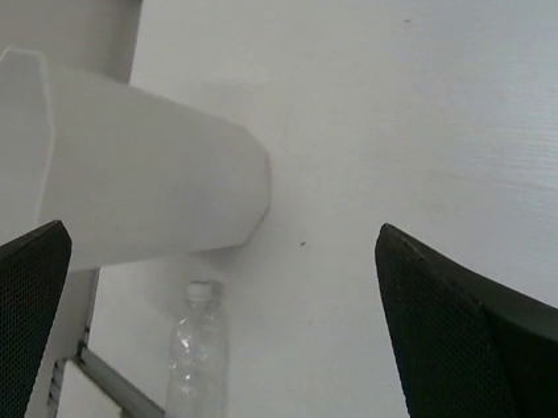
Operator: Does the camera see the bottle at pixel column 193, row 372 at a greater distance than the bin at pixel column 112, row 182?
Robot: Yes
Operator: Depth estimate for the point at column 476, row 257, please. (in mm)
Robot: About 458 mm from the camera.
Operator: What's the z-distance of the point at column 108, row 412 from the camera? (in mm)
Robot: I'd say 818 mm.
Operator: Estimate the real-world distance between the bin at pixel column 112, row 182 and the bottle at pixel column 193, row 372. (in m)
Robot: That's roughly 0.346 m.
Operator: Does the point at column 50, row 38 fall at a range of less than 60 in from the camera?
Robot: Yes
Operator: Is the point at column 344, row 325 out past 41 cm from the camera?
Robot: Yes
